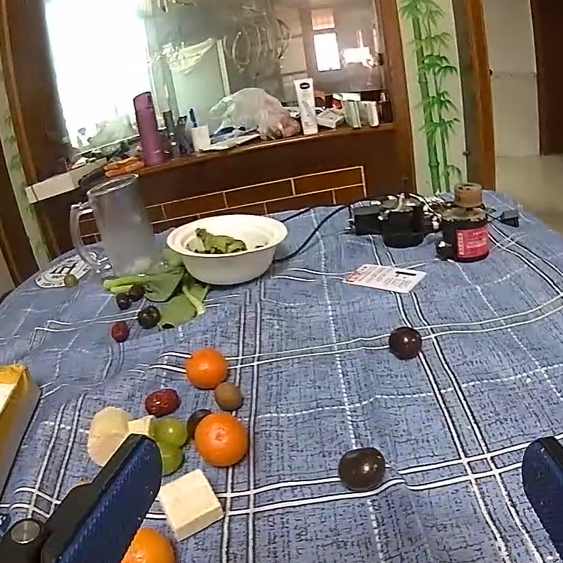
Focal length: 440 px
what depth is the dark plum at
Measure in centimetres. 24.3 cm.
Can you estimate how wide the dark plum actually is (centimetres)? It measures about 2.9 cm.
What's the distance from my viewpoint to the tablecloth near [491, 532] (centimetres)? 20.6 cm, roughly.
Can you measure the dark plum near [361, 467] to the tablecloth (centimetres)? Estimated: 8.5 cm.
